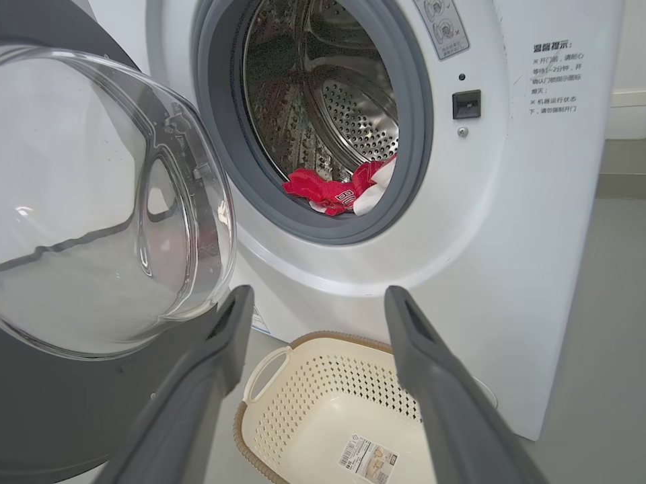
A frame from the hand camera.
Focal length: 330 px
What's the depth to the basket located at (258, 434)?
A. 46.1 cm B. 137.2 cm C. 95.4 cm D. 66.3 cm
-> A. 46.1 cm
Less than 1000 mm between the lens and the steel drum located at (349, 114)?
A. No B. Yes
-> B. Yes
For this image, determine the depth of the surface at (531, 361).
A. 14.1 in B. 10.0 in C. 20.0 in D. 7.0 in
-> A. 14.1 in
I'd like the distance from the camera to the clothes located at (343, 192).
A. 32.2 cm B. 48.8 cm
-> B. 48.8 cm
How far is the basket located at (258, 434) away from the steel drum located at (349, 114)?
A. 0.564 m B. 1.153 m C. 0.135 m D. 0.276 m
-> A. 0.564 m
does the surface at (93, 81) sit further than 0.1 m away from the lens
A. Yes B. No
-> A. Yes
